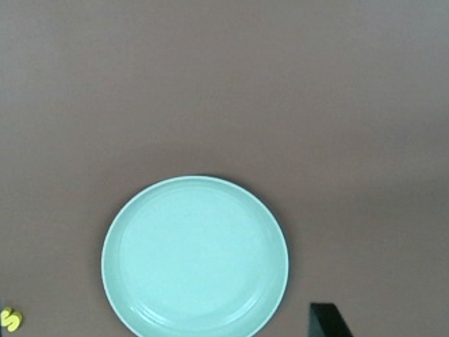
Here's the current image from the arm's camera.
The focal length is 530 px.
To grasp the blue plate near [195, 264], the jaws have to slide right.
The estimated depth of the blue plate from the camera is 573 mm.
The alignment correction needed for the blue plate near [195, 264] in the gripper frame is 16 mm right and 141 mm down.
